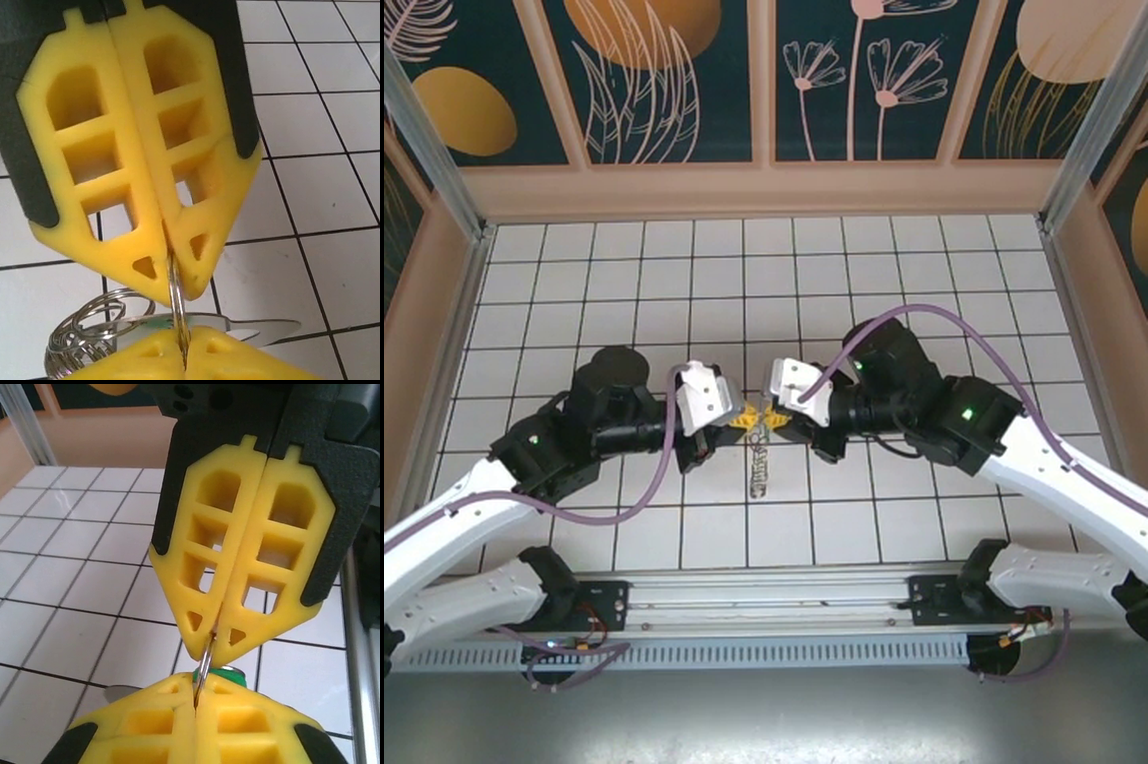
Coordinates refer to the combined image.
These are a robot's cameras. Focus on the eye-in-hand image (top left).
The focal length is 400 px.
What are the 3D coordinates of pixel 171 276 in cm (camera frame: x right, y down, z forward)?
(-0.4, 1.9, 8.6)

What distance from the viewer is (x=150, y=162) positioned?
0.267ft

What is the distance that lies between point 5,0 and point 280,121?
46.0 centimetres

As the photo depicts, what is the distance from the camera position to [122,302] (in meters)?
0.342

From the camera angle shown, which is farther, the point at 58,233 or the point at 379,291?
the point at 379,291

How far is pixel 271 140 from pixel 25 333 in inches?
13.18

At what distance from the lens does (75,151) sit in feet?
0.261

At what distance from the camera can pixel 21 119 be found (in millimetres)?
72

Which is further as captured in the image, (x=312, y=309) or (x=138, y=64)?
(x=312, y=309)

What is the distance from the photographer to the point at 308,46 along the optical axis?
1.941 ft

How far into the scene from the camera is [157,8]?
77 millimetres

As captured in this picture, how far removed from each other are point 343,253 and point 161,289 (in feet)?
1.221

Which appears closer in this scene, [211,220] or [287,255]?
[211,220]

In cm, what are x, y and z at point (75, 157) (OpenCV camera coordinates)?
(-2.3, -0.7, 8.2)

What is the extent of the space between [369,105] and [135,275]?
54.0 cm

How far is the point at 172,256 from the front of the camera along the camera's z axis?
87 millimetres

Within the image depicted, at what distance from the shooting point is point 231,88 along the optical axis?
8.4cm
